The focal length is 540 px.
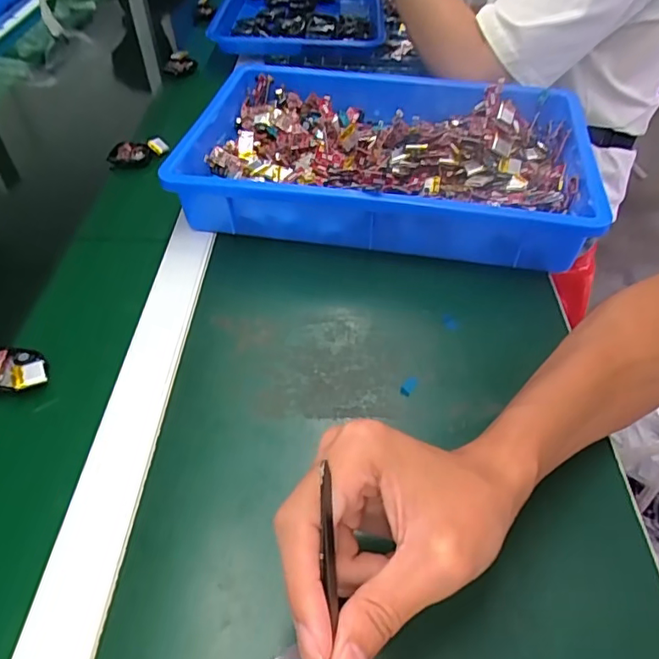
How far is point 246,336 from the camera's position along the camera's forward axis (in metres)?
0.417

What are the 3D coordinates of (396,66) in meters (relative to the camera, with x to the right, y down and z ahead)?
(0.094, -0.368, 0.757)

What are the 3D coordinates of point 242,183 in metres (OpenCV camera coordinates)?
(-0.071, -0.119, 0.441)

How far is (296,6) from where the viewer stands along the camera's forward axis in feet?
2.859

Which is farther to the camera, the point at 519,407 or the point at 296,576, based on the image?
the point at 519,407

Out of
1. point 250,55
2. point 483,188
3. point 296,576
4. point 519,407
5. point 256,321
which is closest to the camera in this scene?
point 296,576

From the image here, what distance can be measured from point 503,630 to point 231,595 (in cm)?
14.2

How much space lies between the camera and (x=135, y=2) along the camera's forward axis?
1.442 m

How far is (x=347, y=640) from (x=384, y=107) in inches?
22.59

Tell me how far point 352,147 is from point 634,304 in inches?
11.67

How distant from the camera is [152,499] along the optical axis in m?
0.327

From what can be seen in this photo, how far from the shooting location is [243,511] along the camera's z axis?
1.055ft

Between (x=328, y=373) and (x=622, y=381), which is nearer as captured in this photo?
(x=622, y=381)

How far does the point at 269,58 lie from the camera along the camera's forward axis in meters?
0.751

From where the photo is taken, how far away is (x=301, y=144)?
524 mm

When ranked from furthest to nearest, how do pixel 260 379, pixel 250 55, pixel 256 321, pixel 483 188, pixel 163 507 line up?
pixel 250 55 > pixel 483 188 > pixel 256 321 > pixel 260 379 > pixel 163 507

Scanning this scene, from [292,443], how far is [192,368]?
0.327 feet

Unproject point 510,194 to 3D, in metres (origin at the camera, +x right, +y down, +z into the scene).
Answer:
(0.168, -0.126, 0.502)

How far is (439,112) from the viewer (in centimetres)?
63.9

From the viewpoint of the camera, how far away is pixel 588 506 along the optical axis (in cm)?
31.7

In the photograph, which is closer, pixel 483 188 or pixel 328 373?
pixel 328 373

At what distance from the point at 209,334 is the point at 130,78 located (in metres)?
1.588
